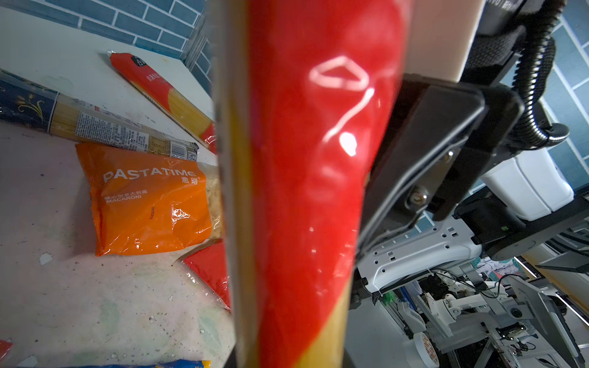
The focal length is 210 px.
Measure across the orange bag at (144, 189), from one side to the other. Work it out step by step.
Real span ≈ 15.8 cm
Edge pixels: (140, 152), (151, 253)
Span in the image = √((151 − 140)² + (253 − 152)²) = 102 px
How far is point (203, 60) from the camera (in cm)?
71.1
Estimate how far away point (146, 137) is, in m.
0.358
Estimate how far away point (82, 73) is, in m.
0.382
